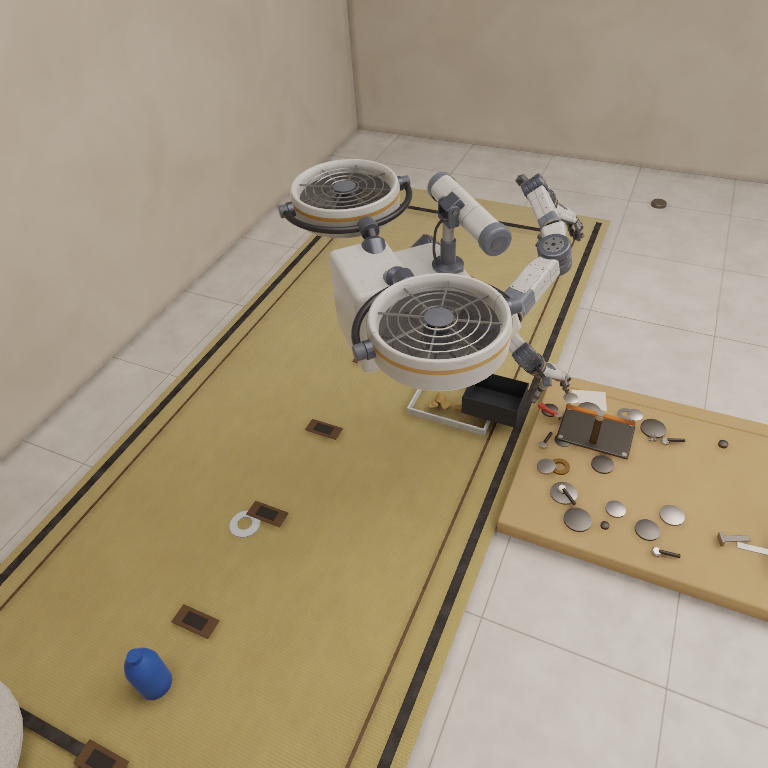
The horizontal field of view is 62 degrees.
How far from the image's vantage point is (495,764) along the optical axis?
156.3 cm

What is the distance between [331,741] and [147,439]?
4.160ft

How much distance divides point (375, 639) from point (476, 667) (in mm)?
284

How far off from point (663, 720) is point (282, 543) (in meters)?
1.154

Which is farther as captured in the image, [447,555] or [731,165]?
[731,165]

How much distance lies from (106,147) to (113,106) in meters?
0.152

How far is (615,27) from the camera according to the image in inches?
128.22

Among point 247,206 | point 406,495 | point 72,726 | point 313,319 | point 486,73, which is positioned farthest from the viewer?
point 486,73

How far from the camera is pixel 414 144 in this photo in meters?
4.040

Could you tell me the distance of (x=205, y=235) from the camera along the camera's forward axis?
10.142 ft

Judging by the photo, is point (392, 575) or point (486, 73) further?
point (486, 73)

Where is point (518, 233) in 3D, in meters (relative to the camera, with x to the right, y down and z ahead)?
(0.675, -0.755, 3.216)

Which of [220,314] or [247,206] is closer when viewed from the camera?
[220,314]

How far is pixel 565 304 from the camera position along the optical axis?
2.786 metres

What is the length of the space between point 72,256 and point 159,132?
658 millimetres

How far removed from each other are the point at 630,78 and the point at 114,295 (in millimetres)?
2815

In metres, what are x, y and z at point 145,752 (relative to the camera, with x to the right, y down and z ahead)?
(-0.600, 0.927, 1.613)

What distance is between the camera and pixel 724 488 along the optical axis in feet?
6.628

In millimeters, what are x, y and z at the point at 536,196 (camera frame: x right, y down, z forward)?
(401, -493, 1686)

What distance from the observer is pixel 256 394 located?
98.58 inches

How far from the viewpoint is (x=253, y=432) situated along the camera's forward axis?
2363 mm

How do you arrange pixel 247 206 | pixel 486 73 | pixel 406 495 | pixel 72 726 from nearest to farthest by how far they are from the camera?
pixel 72 726 → pixel 406 495 → pixel 247 206 → pixel 486 73

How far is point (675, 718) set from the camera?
5.291 ft
